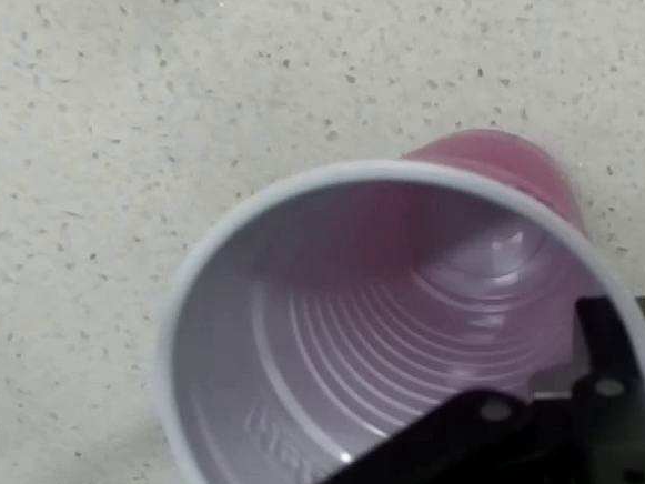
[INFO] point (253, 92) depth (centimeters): 26.9
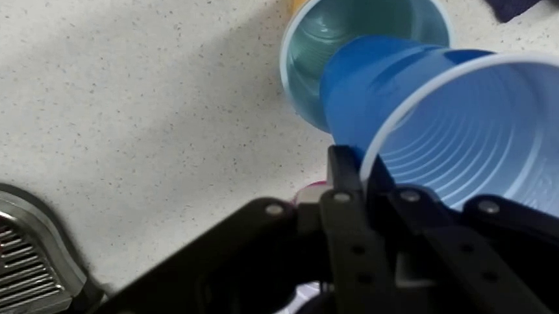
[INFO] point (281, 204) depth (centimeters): 12.4
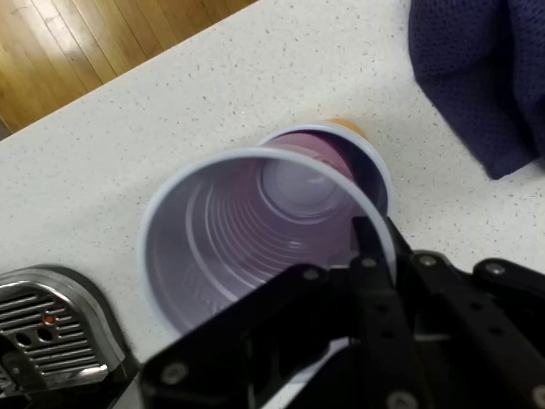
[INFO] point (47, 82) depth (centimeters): 130.1
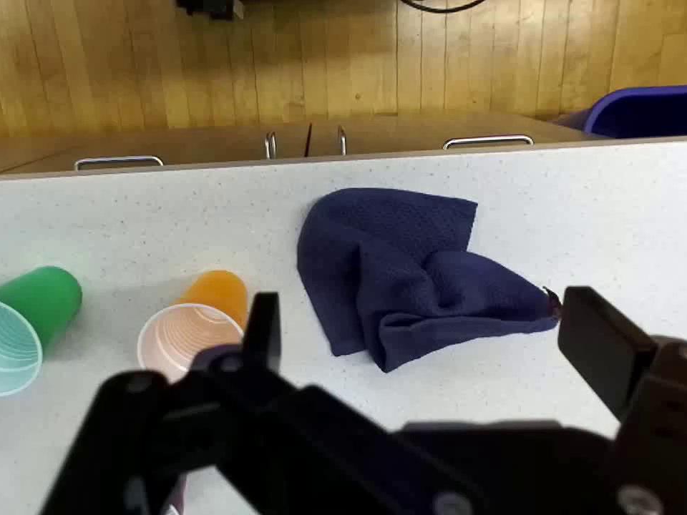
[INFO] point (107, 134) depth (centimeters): 129.5
